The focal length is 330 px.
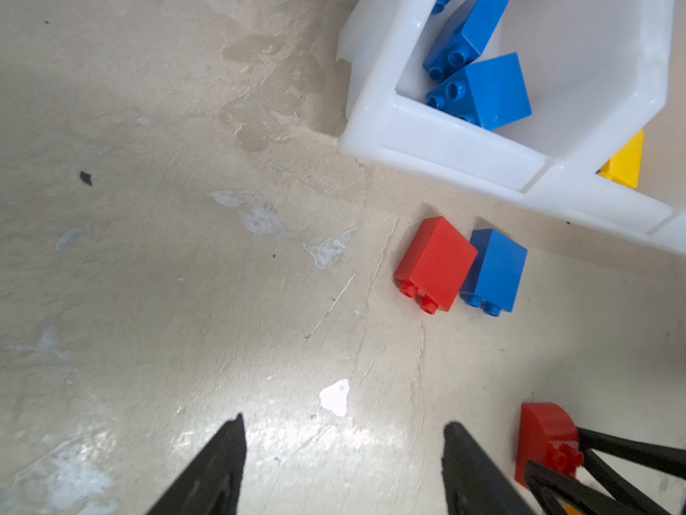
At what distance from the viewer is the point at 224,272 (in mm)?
152

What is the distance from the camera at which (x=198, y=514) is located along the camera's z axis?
0.224ft

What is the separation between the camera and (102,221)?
0.440ft

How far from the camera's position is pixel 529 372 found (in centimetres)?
22.5

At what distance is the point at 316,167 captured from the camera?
6.64 inches

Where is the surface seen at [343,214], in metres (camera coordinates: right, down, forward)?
(0.000, -0.021, 0.174)

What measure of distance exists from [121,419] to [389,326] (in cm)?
12.8

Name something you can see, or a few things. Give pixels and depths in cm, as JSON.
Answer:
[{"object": "blue brick", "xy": [495, 272], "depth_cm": 19.4}, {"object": "red brick", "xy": [432, 263], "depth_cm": 17.7}, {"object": "bare beige table", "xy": [94, 274], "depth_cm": 13.3}]

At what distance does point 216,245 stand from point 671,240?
0.293m

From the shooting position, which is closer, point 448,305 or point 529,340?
point 448,305

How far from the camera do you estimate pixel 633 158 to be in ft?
0.702

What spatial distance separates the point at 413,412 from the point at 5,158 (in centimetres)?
21.3

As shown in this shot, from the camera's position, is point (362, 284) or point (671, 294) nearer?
point (362, 284)

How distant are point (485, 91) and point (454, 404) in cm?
16.6

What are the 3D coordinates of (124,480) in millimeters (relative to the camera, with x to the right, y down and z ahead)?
(-89, 85, 136)

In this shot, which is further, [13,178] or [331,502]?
[331,502]

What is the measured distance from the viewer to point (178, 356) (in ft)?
0.473

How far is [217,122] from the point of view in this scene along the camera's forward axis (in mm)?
151
